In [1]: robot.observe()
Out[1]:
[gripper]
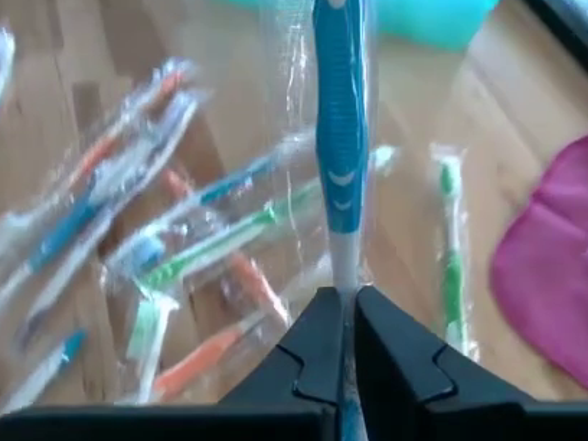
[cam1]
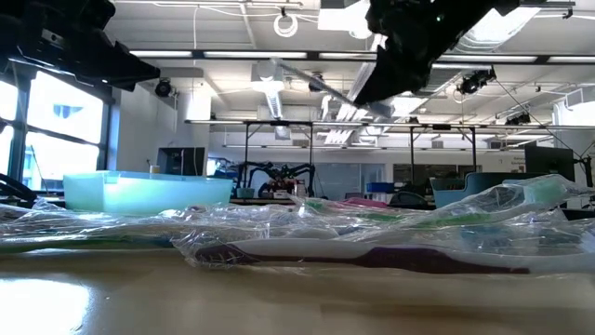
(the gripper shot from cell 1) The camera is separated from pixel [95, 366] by 24.4 cm.
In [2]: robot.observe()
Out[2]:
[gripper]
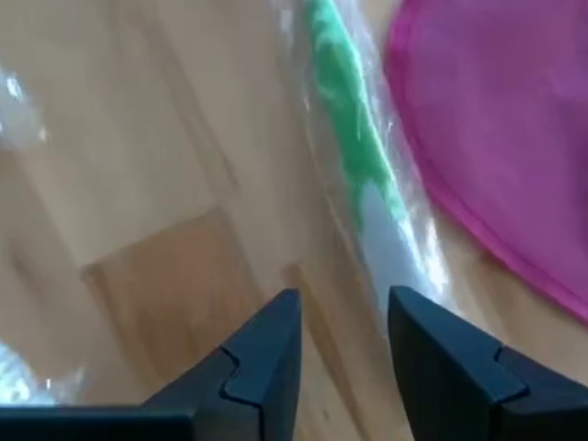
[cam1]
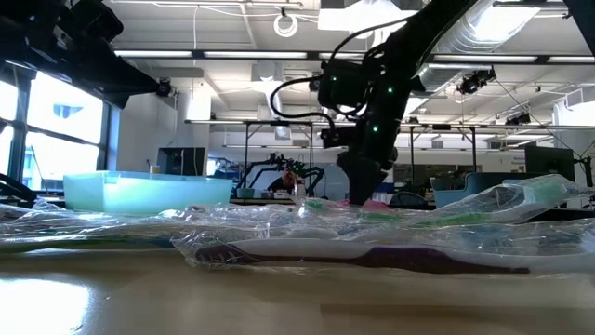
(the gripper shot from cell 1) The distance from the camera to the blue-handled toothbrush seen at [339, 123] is 9.8 cm.
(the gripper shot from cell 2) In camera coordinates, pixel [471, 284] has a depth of 13.0 cm.
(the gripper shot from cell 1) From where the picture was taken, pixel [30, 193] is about 29.3 cm away.
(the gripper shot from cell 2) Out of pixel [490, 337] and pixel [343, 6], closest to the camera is pixel [490, 337].
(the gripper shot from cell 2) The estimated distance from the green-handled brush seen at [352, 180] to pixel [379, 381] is 5.5 cm.
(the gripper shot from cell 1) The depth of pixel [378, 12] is 37.5 cm.
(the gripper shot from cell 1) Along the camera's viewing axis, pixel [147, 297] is 24.5 cm out.
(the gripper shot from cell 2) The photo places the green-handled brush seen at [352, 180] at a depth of 12.2 cm.
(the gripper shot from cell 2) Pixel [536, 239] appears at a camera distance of 12.8 cm.
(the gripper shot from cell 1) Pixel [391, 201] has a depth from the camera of 30.9 cm.
